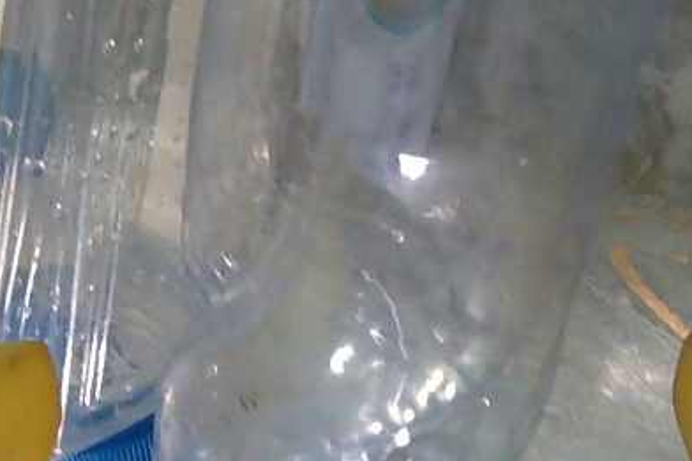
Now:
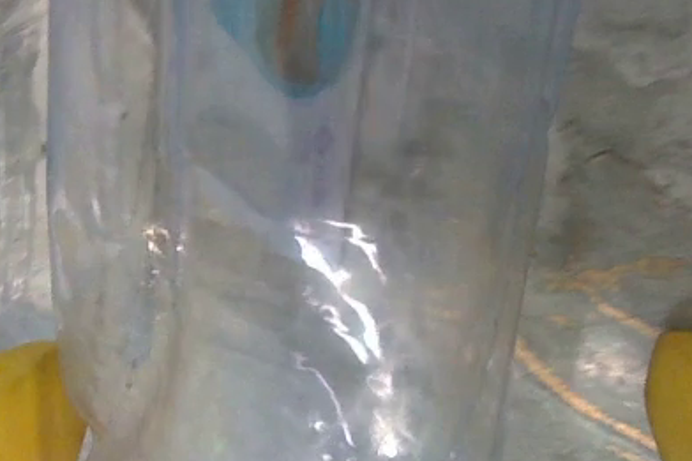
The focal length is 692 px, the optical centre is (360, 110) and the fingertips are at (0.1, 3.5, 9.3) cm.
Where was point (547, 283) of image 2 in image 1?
[673, 221]
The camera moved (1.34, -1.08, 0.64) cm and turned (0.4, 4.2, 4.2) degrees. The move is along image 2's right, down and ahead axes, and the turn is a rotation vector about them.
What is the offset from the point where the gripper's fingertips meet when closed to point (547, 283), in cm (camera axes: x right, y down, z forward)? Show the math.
Same point in image 1: (673, 221)
Lens distortion: small
With the camera's turn undone = (673, 221) rotated by (-0.4, -4.2, -4.2) degrees = (621, 202)
Disparity in y = 202 - 283 = -81 px
Pixels from centre = 202 - 110 = 92 px
Depth = (focal length · move down - pixels from centre · move ahead) / disparity = (692 · (-1.08) - 92 · 0.64) / (-81) = (-747.36 - 58.88) / (-81) = -806.24 / (-81) = 10.0 cm
Right of the camera = (x - centre x) · depth / focal length = (547 - 360) · 10.0 / 692 = 2.7 cm
Down from the camera = (y - centre y) · depth / focal length = (283 - 110) · 10.0 / 692 = 2.5 cm
From the fingertips = (right, down, depth) - fingertips = (2.7, 2.5, 10.0) - (0.1, 3.5, 9.3) = (2.6, -1.0, 0.7) cm
Between the fingers? maybe
